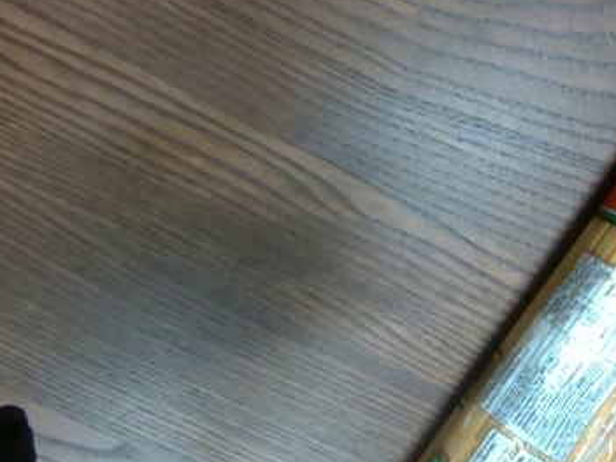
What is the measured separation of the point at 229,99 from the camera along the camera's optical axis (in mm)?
243

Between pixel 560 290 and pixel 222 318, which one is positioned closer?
pixel 560 290

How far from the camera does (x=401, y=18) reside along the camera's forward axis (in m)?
0.237

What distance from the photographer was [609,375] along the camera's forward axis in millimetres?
231

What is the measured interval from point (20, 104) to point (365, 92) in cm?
14.6

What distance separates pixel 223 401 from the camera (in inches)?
10.60

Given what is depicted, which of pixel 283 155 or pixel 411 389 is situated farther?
pixel 411 389

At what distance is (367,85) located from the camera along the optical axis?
242 millimetres

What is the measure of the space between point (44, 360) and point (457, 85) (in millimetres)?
223

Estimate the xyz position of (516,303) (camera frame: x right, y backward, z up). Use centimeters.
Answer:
(9.7, -26.0, -3.3)

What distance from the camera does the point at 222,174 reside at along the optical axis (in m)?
0.249

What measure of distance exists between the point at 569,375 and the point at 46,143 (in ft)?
0.792

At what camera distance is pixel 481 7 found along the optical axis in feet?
0.775

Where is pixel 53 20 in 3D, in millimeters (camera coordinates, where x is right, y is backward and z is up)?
(-105, -237, 87)

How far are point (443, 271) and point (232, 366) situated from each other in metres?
0.107

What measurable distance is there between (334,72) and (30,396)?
204mm

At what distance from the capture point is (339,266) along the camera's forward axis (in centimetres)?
25.7

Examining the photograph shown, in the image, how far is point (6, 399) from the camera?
0.884ft

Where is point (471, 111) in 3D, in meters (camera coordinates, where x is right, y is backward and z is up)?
(0.070, -0.244, 0.051)

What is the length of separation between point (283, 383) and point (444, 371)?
76 mm
